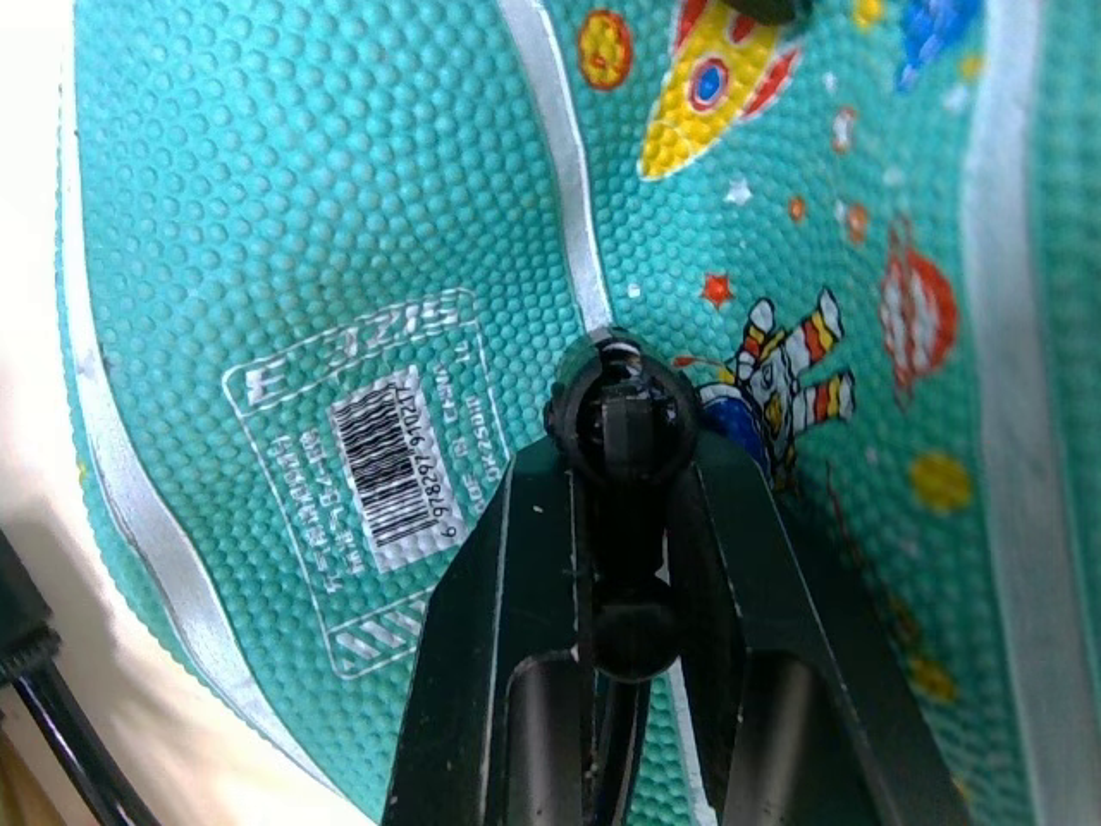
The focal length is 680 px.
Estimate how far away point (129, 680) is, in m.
0.159
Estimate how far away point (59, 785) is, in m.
0.152
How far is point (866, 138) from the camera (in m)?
0.066
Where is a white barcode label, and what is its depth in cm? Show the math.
Position in the image: (396, 472)
Edge pixels: (370, 386), (422, 556)
Apparent size = sqrt((422 - 370)**2 + (556 - 386)**2) = 178 px
True size ~ 2.5 cm
Depth = focal length * true size / apparent size = 680 * 2.5 / 178 = 9.6 cm
